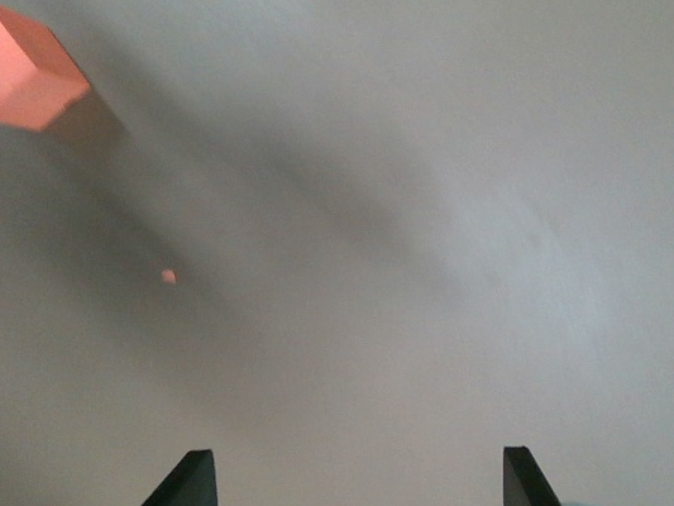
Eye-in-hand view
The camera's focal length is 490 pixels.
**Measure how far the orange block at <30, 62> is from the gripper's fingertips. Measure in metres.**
0.384 metres

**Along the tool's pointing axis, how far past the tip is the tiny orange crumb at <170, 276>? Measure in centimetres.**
27.1 centimetres

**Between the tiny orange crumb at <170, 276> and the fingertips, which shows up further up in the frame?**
The tiny orange crumb at <170, 276>

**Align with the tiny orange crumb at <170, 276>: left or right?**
Left

